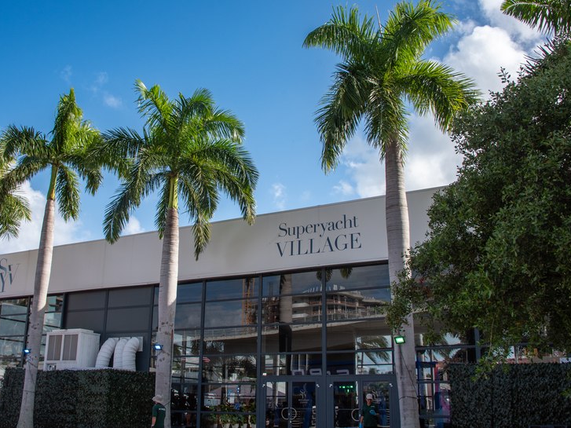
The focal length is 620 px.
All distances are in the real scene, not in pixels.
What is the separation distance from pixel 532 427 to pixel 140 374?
11.2 metres

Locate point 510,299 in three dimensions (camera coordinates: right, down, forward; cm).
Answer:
(297, 113, 839)

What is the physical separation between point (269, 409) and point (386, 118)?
9198 mm

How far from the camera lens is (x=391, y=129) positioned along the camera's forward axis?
13.9 m

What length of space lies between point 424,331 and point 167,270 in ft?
24.4

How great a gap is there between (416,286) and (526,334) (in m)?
2.28

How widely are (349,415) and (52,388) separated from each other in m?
9.35

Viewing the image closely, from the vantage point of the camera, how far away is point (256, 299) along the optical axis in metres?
19.4

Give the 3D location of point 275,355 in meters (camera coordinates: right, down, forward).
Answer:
(-0.31, 4.20, 18.36)

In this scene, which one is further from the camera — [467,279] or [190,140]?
[190,140]

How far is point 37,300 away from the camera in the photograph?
1941cm

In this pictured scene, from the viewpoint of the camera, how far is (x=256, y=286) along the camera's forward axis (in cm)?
1951

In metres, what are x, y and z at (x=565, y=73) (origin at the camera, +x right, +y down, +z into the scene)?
(3.65, -1.84, 8.34)

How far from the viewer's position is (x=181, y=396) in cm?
1953

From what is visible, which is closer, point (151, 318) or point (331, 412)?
point (331, 412)

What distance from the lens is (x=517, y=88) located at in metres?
9.32

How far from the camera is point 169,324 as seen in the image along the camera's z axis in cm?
1717

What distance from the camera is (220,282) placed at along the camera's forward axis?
2026 cm

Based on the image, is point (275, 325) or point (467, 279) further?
point (275, 325)

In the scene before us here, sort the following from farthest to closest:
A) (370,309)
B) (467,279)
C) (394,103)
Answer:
1. (370,309)
2. (394,103)
3. (467,279)

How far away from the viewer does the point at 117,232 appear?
19.0m

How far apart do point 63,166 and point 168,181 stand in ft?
15.3

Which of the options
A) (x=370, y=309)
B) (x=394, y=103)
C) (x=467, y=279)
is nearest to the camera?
(x=467, y=279)
